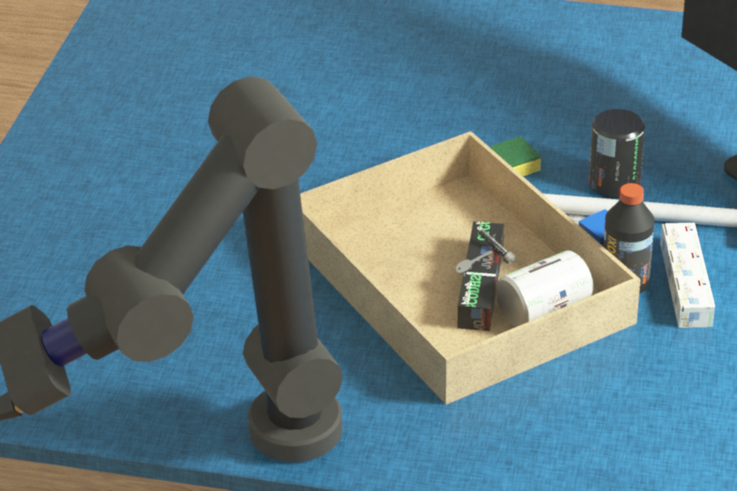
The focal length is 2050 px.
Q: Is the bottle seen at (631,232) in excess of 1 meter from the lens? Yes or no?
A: yes
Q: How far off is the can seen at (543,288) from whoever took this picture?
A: 2.67 meters
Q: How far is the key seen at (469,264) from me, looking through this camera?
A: 2.74 meters
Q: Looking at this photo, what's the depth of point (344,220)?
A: 2.89 meters
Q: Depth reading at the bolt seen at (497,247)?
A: 2.76 meters
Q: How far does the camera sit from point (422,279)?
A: 2.79 meters
